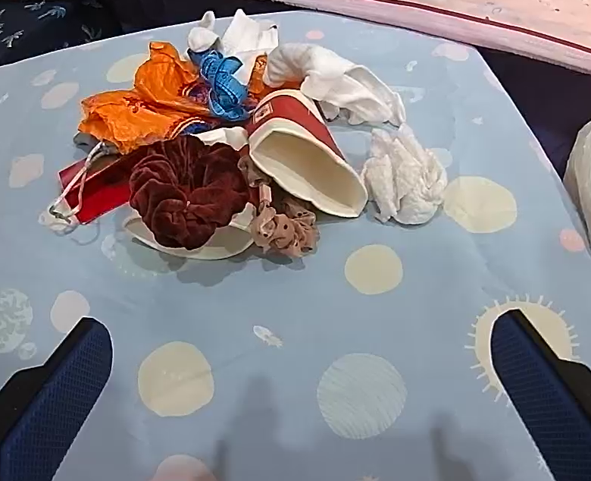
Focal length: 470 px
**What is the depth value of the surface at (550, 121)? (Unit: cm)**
60.5 cm

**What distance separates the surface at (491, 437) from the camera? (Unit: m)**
0.214 m

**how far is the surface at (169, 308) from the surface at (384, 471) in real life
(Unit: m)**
0.156 m

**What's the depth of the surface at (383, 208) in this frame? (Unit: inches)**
11.6 in

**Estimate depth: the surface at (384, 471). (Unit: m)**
0.212 m

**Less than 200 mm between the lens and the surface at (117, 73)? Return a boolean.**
false

